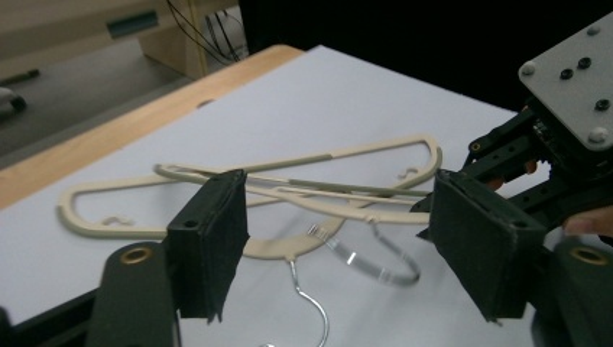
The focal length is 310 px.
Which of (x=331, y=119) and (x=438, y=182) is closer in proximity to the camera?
(x=438, y=182)

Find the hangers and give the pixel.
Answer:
(289, 188)

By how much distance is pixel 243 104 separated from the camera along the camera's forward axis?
439 millimetres

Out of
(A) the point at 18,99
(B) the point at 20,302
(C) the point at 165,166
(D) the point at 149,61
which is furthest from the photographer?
(D) the point at 149,61

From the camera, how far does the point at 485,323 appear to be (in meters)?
0.24

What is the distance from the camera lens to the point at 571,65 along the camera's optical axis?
0.15 metres

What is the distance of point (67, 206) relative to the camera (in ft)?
0.98

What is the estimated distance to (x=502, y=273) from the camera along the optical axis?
2.72 inches

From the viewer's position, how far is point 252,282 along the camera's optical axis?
10.10 inches

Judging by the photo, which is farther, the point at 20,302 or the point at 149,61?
the point at 149,61

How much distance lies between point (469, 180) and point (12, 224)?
1.248ft

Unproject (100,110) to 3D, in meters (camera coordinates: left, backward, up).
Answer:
(0.964, -1.455, 0.295)

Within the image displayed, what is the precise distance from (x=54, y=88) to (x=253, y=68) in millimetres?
1583

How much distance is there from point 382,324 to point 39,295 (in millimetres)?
267

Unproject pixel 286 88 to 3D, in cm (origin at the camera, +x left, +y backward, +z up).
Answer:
(3.0, -47.4, 12.8)

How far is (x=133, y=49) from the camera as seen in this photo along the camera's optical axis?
1.91 m

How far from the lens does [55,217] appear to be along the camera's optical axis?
0.30 meters

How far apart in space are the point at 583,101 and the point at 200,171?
31.7cm
